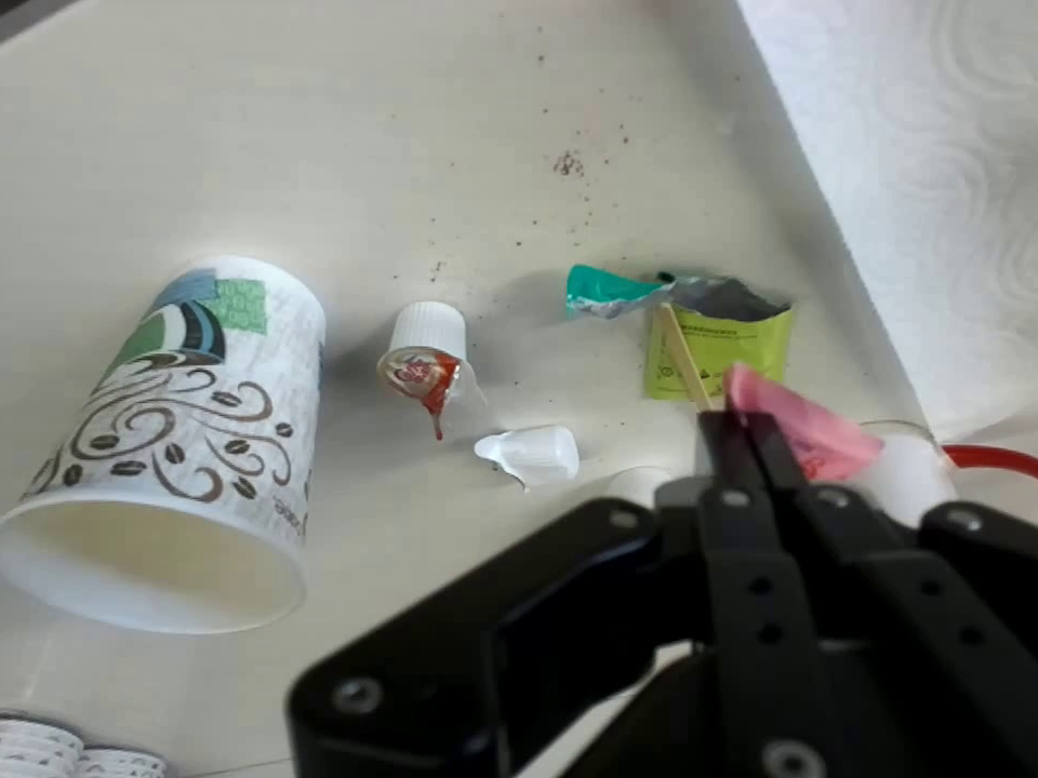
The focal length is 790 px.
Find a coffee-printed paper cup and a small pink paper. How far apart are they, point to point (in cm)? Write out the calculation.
Coffee-printed paper cup: at (148, 536), depth ≈ 23.4 cm
Small pink paper: at (836, 450), depth ≈ 17.3 cm
Offset in the image plane ≈ 18.6 cm
Depth offset = 23.4 − 17.3 = 6.1 cm
Total distance = √(offset in the image plane² + depth offset²) = √(18.6² + 6.1²) = 19.6 cm
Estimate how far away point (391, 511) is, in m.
0.430
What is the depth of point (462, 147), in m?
0.260
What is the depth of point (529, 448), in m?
0.366
